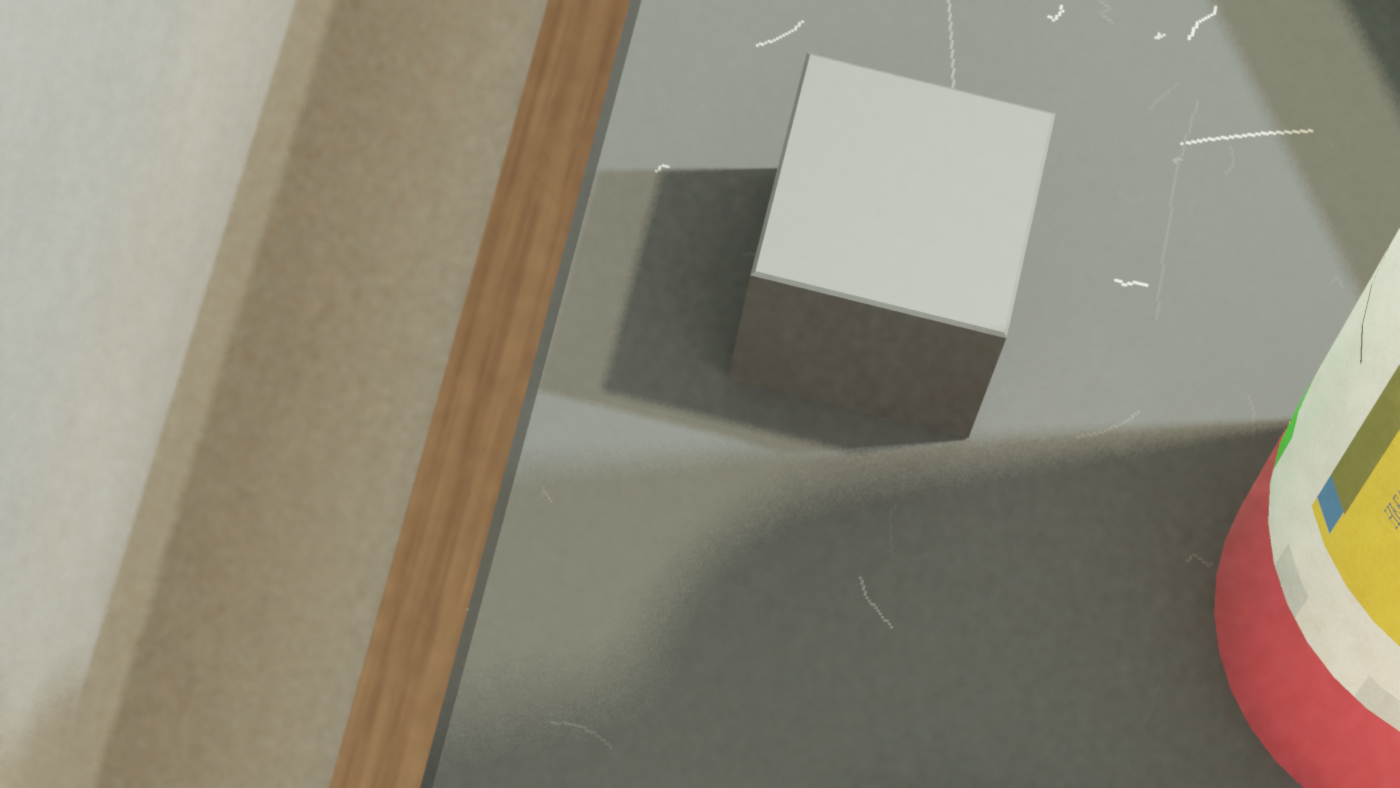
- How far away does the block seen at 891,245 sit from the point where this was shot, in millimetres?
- 578 mm
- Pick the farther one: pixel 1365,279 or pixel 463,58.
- Pixel 463,58
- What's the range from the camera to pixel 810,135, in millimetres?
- 585 mm
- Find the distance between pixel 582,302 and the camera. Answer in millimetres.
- 615 mm
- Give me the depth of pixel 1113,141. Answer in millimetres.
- 635 mm
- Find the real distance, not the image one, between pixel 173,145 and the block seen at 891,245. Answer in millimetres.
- 138 mm
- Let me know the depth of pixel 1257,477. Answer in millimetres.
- 612 mm
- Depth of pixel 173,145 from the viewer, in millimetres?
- 642 mm
